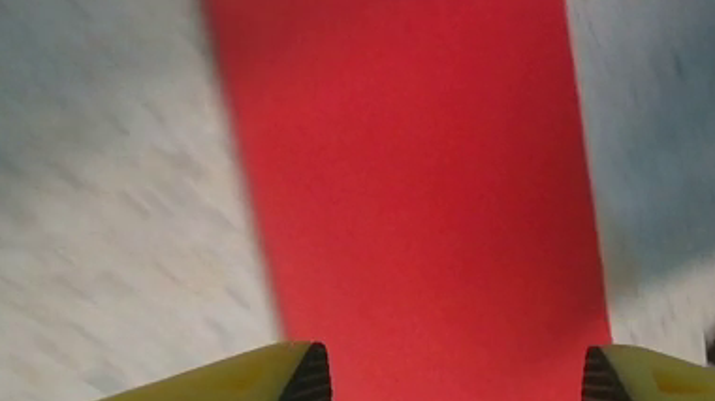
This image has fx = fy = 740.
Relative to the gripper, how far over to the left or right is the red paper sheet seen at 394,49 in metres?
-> left by 0.014 m
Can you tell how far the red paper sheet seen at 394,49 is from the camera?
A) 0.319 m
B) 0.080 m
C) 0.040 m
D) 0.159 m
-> D) 0.159 m
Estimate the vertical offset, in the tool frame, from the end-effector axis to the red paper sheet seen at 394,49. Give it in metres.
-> up by 0.012 m
